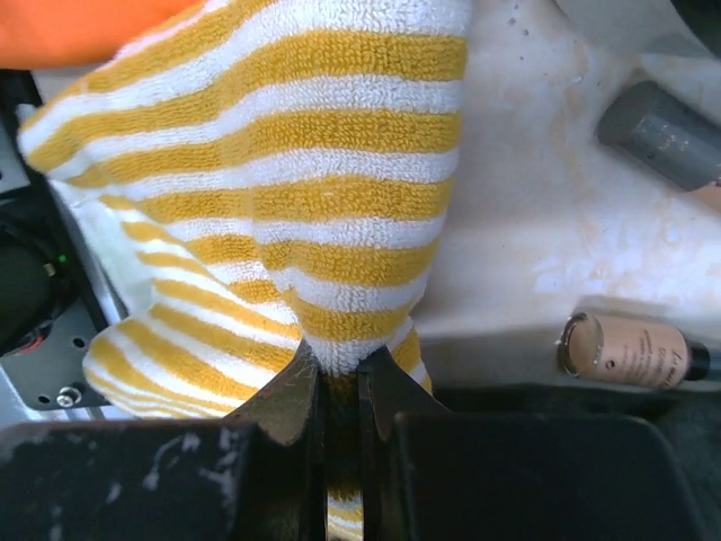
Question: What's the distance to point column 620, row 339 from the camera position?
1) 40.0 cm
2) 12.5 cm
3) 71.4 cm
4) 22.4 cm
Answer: 4

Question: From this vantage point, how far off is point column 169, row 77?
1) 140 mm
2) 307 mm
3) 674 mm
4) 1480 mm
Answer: 1

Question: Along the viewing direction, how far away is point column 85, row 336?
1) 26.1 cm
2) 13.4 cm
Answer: 1

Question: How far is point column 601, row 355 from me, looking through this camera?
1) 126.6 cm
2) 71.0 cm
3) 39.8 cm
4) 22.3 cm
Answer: 4

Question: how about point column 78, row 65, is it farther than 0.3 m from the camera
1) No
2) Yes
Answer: 1

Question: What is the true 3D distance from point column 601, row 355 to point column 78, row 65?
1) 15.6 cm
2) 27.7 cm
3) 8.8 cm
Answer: 2

